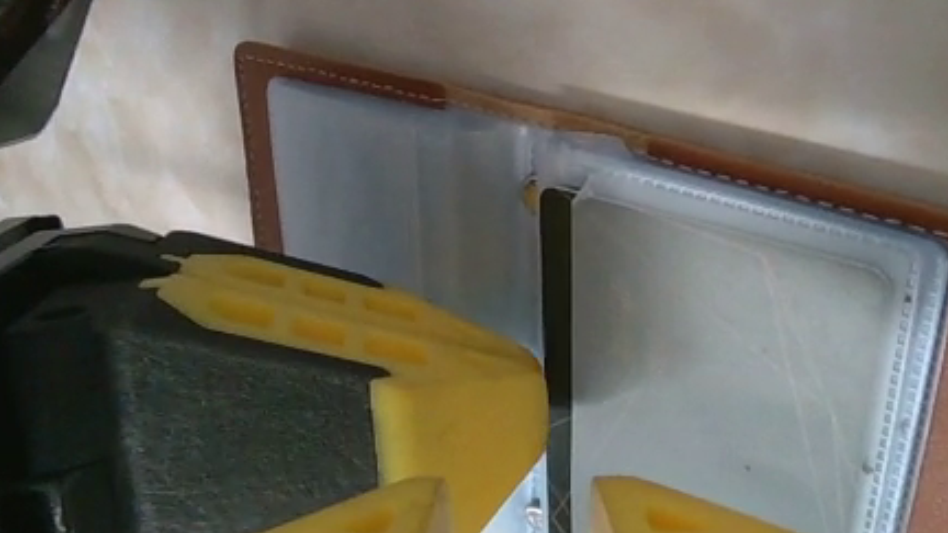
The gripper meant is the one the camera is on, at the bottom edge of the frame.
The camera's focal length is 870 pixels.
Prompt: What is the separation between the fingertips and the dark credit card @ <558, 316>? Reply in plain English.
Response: The distance from the fingertips to the dark credit card @ <558, 316> is 5.7cm.

